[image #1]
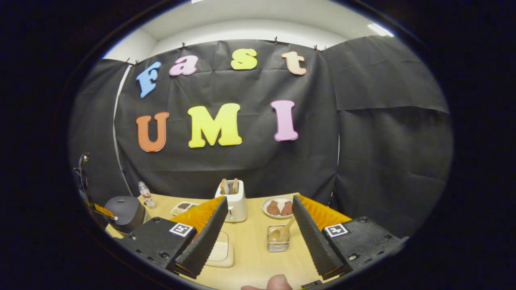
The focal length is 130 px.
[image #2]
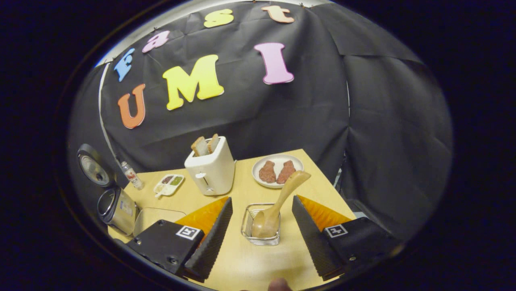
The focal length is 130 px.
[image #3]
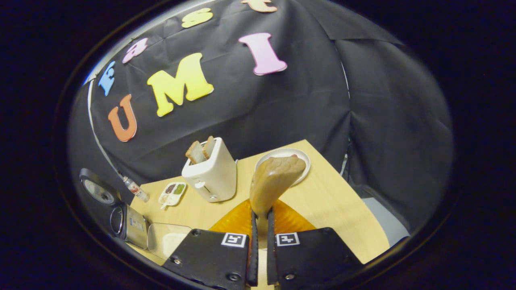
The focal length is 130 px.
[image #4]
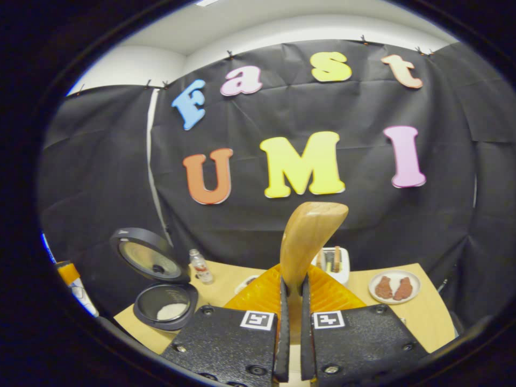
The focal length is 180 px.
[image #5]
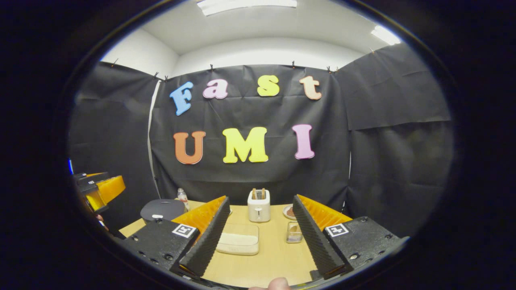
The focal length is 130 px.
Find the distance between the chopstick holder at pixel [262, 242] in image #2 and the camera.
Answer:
20.1 centimetres
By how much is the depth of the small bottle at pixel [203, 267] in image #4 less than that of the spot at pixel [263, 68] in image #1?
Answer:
21.0 centimetres
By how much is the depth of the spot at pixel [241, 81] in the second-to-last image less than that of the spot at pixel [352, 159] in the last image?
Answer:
16.1 centimetres
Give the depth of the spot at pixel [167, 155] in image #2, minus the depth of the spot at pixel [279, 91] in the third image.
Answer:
11.1 centimetres
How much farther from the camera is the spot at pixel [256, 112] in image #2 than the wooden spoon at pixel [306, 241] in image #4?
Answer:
57.6 centimetres
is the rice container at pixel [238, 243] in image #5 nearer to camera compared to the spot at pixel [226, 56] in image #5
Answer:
Yes
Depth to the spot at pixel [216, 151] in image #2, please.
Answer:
42.1 centimetres
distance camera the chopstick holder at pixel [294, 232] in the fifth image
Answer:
42.5 centimetres
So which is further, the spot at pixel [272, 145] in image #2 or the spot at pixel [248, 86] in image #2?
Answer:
The spot at pixel [272, 145] in image #2
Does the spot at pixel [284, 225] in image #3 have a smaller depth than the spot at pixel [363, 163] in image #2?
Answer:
Yes
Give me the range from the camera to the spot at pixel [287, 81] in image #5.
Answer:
109.7 centimetres
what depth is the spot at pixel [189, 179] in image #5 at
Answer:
99.1 centimetres
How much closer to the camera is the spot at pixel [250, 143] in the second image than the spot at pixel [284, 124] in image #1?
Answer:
13.1 centimetres
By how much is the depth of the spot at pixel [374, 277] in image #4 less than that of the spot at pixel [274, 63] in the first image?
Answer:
36.3 centimetres
